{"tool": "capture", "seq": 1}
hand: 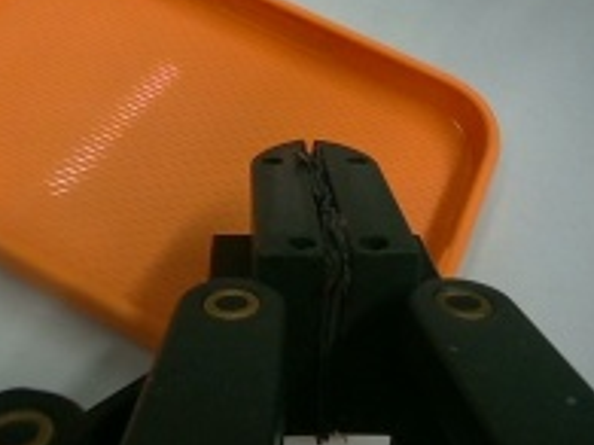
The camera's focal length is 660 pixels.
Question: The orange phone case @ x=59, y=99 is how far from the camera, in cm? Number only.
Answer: 12.9

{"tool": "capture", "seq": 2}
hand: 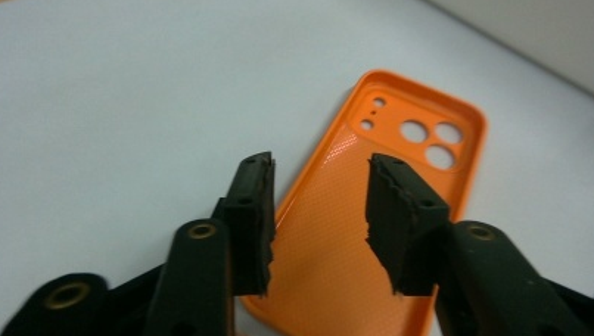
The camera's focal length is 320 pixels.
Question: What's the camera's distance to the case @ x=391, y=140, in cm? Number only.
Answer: 17.9

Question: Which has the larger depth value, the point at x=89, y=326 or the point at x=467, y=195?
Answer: point at x=467, y=195

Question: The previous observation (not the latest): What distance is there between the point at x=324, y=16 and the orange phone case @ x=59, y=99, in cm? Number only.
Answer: 6.3

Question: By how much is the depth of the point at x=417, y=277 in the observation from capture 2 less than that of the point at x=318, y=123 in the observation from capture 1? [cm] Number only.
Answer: 5.8

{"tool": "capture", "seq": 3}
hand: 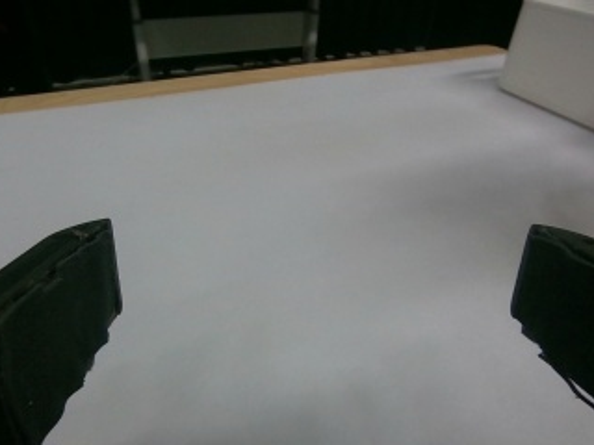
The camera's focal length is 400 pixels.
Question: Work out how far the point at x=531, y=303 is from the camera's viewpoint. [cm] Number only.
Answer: 8.9

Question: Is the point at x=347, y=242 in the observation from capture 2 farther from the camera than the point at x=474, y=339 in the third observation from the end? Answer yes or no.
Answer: yes

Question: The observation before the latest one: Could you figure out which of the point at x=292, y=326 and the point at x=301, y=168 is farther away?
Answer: point at x=301, y=168

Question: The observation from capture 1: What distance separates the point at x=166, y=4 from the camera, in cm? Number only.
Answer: 14.4

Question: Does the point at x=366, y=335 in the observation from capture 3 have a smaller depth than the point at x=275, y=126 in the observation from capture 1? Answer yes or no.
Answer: no

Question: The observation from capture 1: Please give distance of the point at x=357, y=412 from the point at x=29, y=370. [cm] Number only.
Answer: 5.9

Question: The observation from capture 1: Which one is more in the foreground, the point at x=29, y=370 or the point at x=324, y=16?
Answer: point at x=29, y=370

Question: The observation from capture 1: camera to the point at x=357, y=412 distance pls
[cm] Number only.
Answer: 7.8

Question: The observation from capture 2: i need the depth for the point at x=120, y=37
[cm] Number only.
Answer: 21.4

